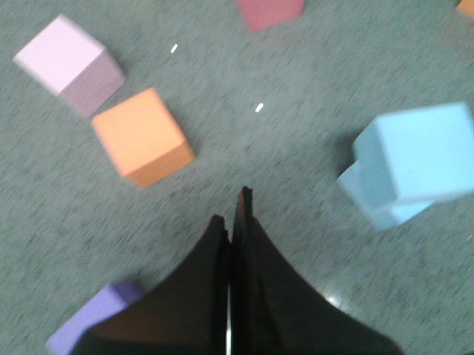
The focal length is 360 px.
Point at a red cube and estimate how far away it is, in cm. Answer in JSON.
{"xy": [262, 14], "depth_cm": 38.3}
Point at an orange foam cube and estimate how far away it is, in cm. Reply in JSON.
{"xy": [144, 140], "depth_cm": 30.8}
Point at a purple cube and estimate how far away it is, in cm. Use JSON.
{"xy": [114, 299], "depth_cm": 27.2}
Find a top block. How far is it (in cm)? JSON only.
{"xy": [64, 58], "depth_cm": 33.5}
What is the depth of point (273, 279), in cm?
8.0
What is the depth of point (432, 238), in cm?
33.4
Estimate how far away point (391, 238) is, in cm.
33.5
